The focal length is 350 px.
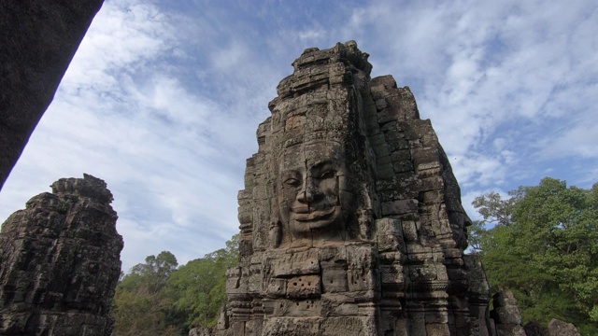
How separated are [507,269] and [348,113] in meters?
13.8

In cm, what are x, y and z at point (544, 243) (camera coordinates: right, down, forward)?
(1051, 322, 1511)

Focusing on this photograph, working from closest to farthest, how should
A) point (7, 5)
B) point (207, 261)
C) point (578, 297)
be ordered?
point (7, 5) → point (578, 297) → point (207, 261)

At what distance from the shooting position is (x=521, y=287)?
50.2 ft

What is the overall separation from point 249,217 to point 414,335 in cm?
360

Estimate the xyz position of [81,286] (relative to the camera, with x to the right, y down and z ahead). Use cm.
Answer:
(-511, 278, 829)

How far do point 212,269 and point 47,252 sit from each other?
68.0ft

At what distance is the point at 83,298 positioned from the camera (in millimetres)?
8281

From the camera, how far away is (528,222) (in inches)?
614

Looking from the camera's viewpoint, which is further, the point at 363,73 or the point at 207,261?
the point at 207,261

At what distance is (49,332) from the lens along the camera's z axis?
24.6 ft

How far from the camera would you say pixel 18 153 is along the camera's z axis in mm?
1313

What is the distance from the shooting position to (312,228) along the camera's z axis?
15.7ft

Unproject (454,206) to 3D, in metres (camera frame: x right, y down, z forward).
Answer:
(2.61, 0.65, 5.91)

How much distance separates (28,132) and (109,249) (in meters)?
9.12

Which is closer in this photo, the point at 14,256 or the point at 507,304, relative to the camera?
the point at 507,304

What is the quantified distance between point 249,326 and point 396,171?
3533 mm

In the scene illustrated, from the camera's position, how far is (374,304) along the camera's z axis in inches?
162

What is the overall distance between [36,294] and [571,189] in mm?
19471

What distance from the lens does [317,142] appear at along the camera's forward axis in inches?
201

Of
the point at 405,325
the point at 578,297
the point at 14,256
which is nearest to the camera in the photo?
the point at 405,325

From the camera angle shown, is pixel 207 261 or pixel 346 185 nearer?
pixel 346 185

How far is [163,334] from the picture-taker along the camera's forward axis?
25.9m
